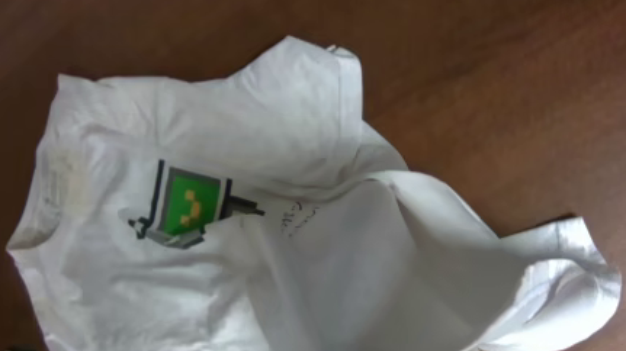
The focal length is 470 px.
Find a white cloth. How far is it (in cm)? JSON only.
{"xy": [237, 303], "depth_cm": 45.5}
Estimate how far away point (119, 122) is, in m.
0.466
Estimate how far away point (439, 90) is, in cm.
40.9
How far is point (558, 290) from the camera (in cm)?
37.6
